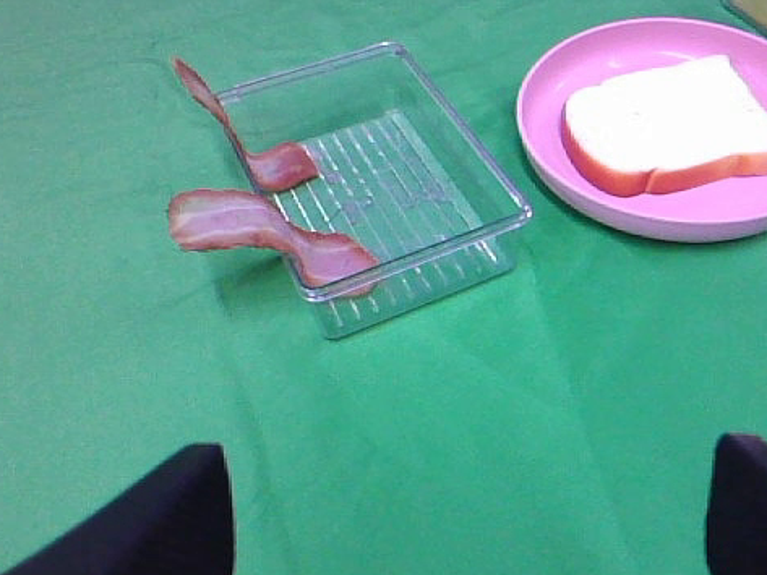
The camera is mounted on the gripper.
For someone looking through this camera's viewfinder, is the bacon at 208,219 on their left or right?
left
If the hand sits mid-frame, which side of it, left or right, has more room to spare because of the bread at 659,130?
left
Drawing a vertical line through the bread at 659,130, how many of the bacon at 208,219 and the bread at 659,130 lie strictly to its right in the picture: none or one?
none
